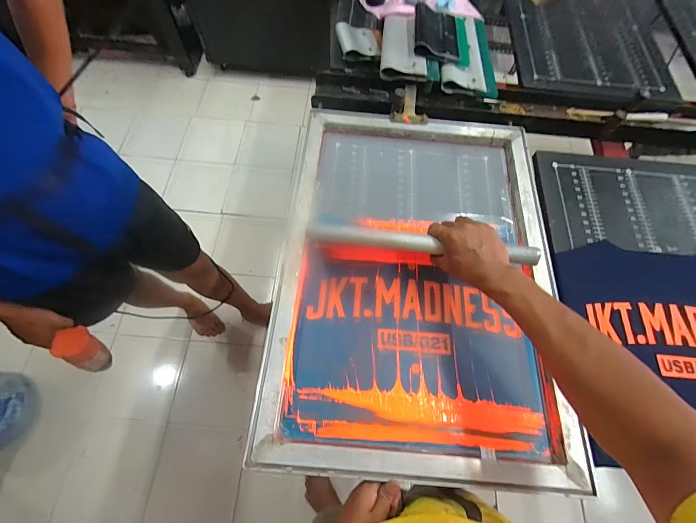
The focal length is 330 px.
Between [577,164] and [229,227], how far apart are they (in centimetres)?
131.4

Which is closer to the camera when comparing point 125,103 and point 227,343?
point 227,343

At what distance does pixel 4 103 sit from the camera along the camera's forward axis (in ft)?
1.544

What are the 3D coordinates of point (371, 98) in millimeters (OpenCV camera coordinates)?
(53, -372, 752)

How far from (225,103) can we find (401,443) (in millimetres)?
1875

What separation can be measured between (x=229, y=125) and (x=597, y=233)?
1.698m

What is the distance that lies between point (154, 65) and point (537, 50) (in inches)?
76.62

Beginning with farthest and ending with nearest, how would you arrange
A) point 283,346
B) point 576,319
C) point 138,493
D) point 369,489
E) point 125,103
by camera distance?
point 125,103
point 138,493
point 283,346
point 369,489
point 576,319

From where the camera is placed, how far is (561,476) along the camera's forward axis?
43.7 cm

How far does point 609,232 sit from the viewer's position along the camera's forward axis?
2.227 ft

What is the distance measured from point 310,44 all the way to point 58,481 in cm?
211.9

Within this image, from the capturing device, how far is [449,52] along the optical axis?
72.1cm

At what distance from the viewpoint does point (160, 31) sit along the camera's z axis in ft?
5.436

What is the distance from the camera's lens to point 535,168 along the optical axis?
70.6 cm

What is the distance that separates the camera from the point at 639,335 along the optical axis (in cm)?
56.0

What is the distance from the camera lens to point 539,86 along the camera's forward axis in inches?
31.54

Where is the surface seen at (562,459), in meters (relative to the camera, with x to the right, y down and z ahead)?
(0.293, 0.271, 0.451)

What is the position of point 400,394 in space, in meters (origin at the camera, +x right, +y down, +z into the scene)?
(0.079, 0.200, 0.497)

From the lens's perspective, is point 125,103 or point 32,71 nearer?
point 32,71

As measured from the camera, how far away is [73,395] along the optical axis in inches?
47.03

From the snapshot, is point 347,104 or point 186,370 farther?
point 186,370

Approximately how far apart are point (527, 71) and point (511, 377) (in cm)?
74.7

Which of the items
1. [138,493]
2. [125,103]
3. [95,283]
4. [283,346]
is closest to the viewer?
[283,346]
